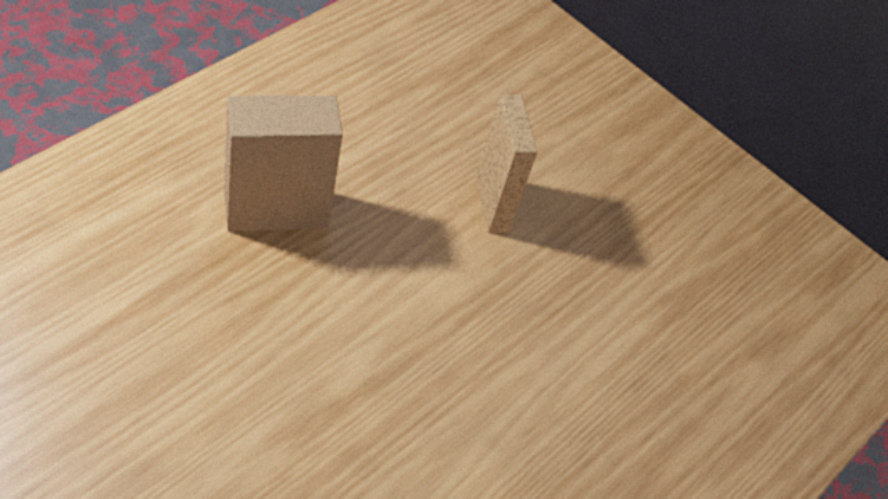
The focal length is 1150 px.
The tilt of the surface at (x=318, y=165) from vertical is 0 deg.
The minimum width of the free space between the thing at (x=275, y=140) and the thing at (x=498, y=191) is 17 cm.
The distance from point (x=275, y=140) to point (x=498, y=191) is 24 cm.
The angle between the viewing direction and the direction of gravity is 38 deg.
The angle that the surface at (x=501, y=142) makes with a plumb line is 0 deg.
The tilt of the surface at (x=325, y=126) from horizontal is 1 deg.
